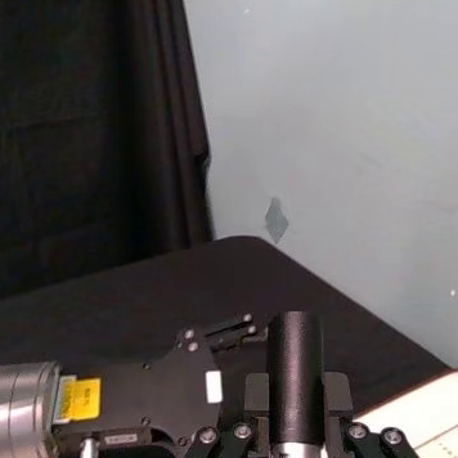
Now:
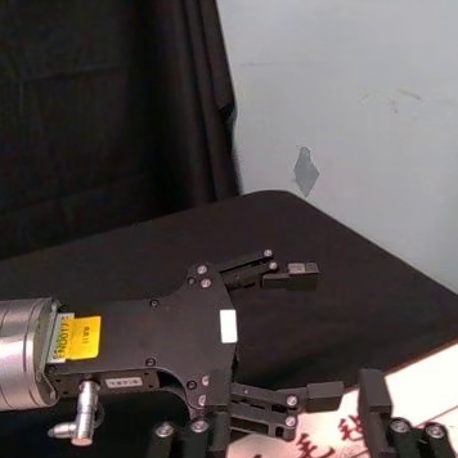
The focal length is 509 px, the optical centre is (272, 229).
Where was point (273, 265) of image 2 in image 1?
[252, 329]
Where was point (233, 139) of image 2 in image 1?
[206, 183]
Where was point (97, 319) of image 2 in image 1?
[96, 382]
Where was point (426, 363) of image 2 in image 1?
[386, 409]
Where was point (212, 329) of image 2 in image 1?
[199, 390]
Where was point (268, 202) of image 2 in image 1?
[241, 248]
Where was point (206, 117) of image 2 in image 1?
[182, 164]
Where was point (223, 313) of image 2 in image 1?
[208, 374]
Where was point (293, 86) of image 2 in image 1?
[266, 143]
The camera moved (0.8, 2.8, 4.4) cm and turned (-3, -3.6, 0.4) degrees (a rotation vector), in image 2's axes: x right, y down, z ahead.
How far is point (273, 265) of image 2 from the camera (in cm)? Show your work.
In image 1: (252, 329)
Lens distortion: small
With the camera's turn undone = (252, 329) rotated by (3, 3.6, -0.4) degrees = (285, 302)
Shift in y = 302 − 265 = 37 px
Pixels from centre = 302 − 229 = 73 px
Depth = (focal length × move down − pixels from centre × move ahead) ÷ shift = (509 × 2.8 − 73 × 4.4) ÷ 37 = (1425.2 − 321.2) ÷ 37 = 1104 ÷ 37 = 29.8 cm
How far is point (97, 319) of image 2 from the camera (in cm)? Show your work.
In image 1: (96, 382)
Lens distortion: small
With the camera's turn undone = (96, 382) rotated by (3, 3.6, -0.4) degrees = (134, 352)
Shift in x = 134 − 97 = 37 px
Pixels from centre = 134 − 272 = -138 px
Depth = (focal length × move right − pixels from centre × move ahead) ÷ shift = (509 × 0.8 − (-138) × 4.4) ÷ 37 = (407.2 − (-607.2)) ÷ 37 = 1014.4 ÷ 37 = 27.4 cm
